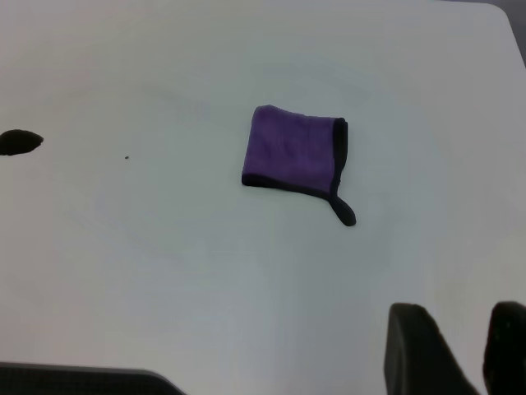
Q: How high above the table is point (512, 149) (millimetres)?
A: Its height is 0 millimeters.
